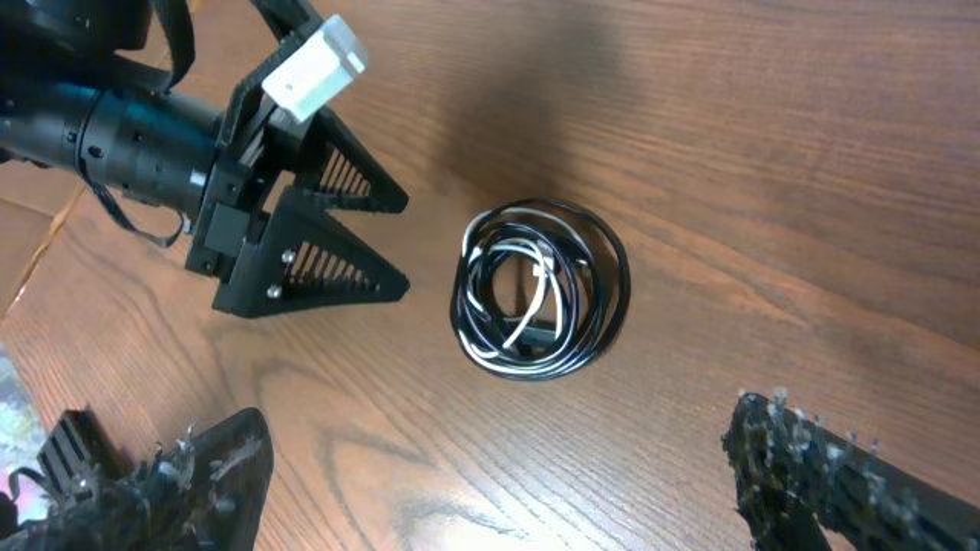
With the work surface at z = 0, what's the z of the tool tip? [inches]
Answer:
8.7 in
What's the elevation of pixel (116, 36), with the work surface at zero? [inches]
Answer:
9.5 in
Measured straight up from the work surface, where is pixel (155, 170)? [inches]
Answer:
8.3 in
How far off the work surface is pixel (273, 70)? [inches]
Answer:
8.1 in
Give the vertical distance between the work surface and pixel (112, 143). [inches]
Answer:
8.9 in
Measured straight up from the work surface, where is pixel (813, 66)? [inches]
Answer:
0.0 in
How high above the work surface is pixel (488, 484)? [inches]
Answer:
0.0 in
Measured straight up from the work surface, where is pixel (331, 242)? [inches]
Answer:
6.3 in
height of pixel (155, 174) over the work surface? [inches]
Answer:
8.2 in
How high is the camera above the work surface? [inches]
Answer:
12.2 in
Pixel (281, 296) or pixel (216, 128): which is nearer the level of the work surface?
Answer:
Pixel (281, 296)
